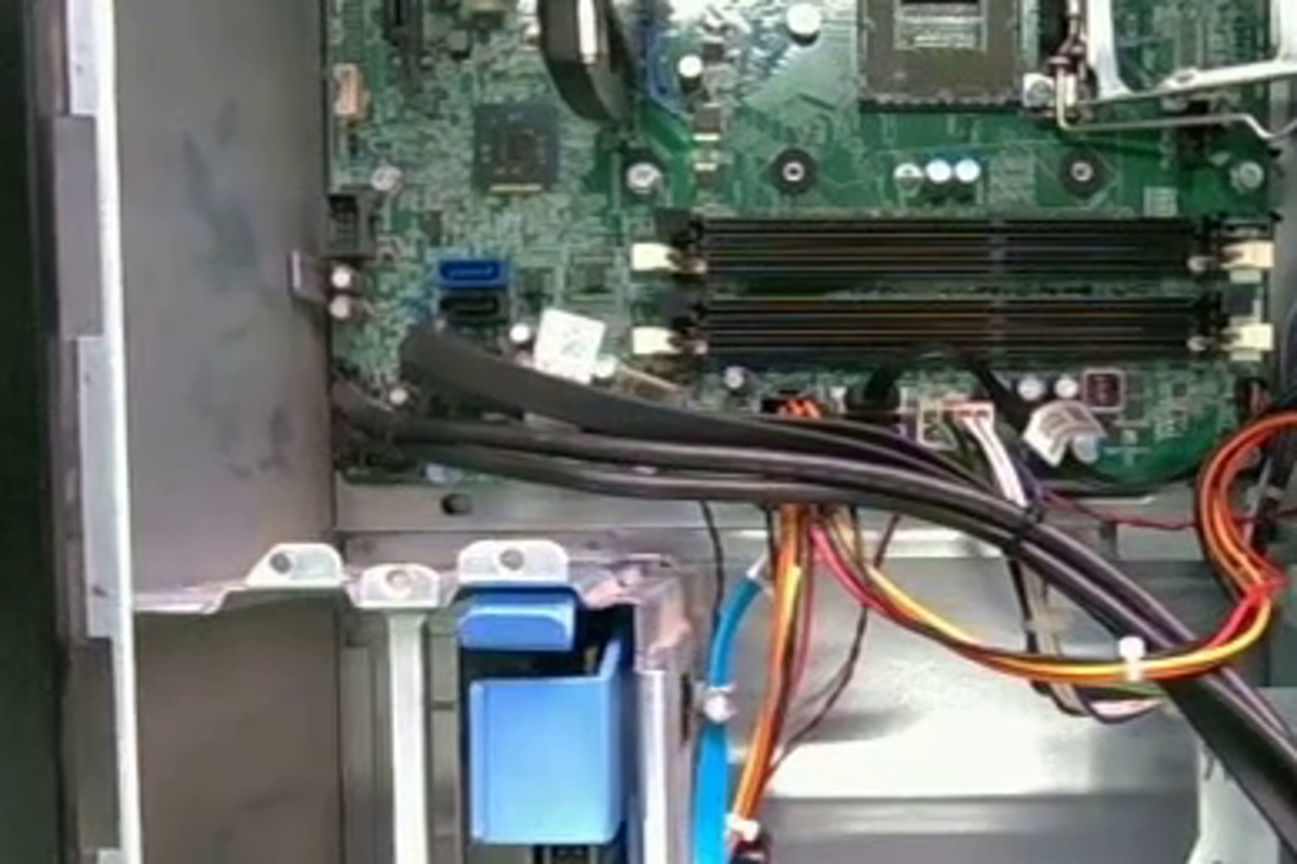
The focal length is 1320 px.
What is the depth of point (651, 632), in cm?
23.2
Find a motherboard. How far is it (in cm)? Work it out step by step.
Pixel: (701, 35)
Endpoints: (331, 113), (1231, 113)
Size in the image = 1231 - 331 = 900 px
Physical size ≈ 22.8 cm
Distance from the camera = focal length * physical size / size in the image = 1320 * 22.8 / 900 = 33.4 cm
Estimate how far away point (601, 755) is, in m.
0.208
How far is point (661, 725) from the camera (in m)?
0.219
